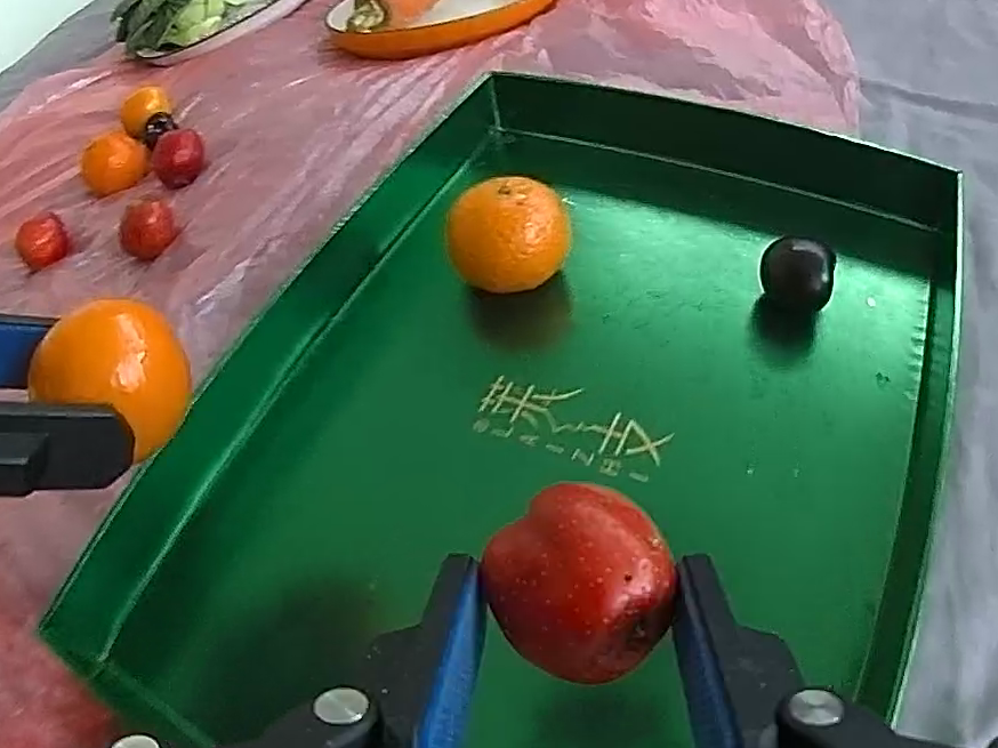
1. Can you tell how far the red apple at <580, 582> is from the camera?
Depth: 0.106 m.
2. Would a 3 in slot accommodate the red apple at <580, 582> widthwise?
Yes.
